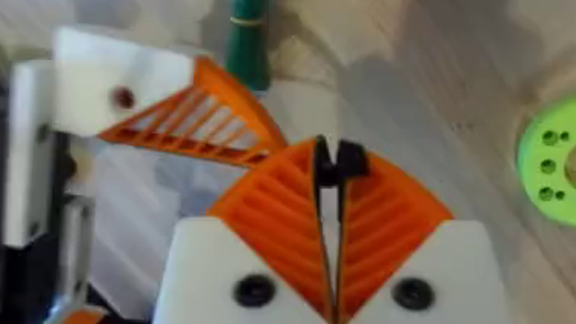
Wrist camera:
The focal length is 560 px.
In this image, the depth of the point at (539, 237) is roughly 39 centimetres.
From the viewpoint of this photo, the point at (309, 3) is 36 centimetres away.
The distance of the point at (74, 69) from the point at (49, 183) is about 5 centimetres.
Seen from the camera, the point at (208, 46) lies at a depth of 38 centimetres.
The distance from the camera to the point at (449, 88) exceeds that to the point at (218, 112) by 13 centimetres.
